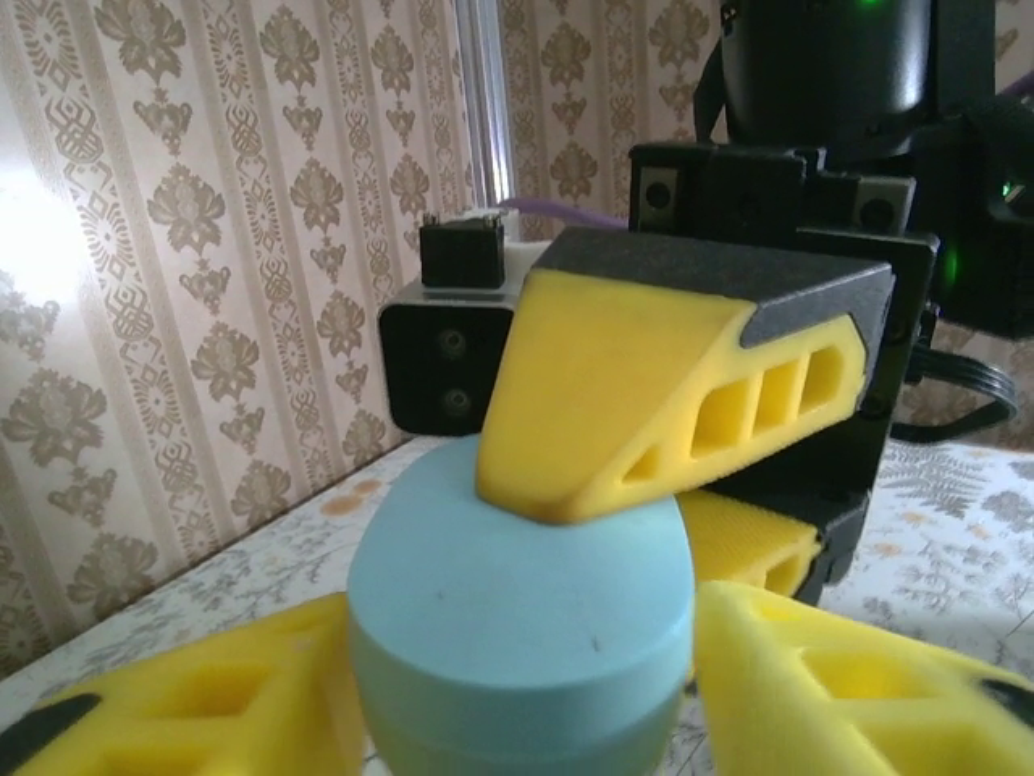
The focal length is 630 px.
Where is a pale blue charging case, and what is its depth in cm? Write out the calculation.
Location: (522, 647)
Edges: (349, 606), (692, 606)
Span in the image = 692 − 349 = 343 px
Physical span ≈ 4.0 cm
Distance from the camera = focal length × physical span / span in the image = 630 × 4.0 / 343 = 7.3 cm
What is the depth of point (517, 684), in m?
0.06
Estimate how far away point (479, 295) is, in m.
0.16
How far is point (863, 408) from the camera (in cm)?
12.7
